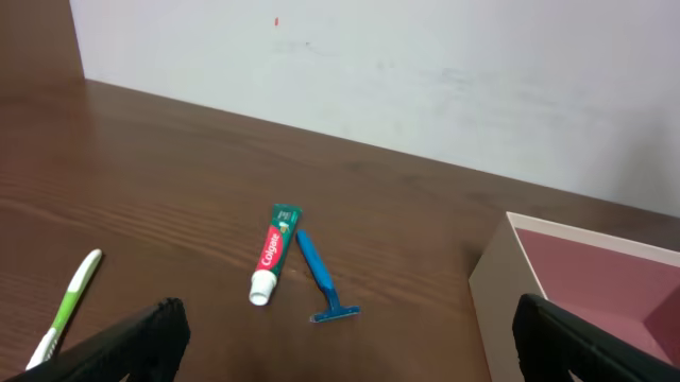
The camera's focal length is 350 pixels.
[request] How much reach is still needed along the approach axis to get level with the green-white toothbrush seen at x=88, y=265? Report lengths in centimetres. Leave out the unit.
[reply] 15.5
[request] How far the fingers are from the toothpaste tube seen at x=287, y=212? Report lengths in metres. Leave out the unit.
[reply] 0.299
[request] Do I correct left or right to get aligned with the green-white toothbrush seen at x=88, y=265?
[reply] left
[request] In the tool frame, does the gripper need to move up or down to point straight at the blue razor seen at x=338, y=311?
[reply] down
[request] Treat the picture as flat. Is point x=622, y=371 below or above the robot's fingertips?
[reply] Below
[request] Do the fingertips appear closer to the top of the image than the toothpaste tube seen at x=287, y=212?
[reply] Nope
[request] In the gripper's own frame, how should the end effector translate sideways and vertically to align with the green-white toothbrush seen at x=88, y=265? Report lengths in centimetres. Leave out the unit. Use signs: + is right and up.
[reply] -21.0, -10.6
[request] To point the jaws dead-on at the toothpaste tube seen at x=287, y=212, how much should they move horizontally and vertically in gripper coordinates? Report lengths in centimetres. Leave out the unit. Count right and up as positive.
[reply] -6.3, -11.9
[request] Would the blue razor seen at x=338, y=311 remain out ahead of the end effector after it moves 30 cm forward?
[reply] Nope
